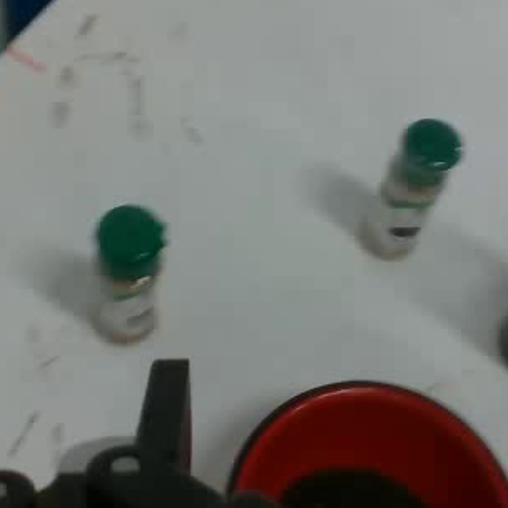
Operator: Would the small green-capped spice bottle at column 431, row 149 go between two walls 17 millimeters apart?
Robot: Nope.
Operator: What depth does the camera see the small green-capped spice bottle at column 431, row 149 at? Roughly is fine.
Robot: 58 centimeters.
